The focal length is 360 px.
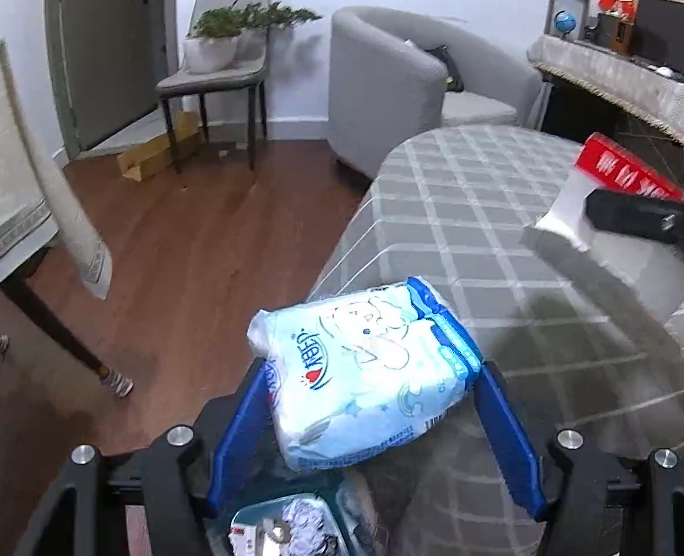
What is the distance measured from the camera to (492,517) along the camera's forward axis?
0.168 meters

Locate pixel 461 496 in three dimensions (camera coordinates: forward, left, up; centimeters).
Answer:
(18.6, -7.1, -13.6)

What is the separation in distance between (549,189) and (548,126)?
4.670 ft

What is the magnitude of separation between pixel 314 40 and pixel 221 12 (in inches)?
19.83

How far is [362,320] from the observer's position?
117 mm

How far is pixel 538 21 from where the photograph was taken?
4.056 feet

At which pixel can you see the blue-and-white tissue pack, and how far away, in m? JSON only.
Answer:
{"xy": [365, 380], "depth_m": 0.100}

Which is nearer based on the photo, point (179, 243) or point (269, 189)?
point (179, 243)

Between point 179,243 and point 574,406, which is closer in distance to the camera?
point 574,406

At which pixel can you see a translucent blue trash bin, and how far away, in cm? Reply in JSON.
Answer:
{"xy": [294, 553], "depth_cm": 44.6}

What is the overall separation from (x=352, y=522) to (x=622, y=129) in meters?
1.930

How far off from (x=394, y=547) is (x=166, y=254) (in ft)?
3.341

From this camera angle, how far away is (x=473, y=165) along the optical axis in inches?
13.25

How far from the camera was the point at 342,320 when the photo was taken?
0.116 meters

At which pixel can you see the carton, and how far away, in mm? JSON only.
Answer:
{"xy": [643, 270], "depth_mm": 107}

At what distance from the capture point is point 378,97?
97.4 centimetres

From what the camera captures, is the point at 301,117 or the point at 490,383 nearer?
the point at 490,383

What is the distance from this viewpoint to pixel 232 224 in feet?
3.767

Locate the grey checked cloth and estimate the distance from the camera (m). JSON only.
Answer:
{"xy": [494, 212], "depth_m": 0.270}

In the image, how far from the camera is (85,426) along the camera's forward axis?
0.606 m

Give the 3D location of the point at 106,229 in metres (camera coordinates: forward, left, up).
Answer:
(1.129, 0.877, 0.171)
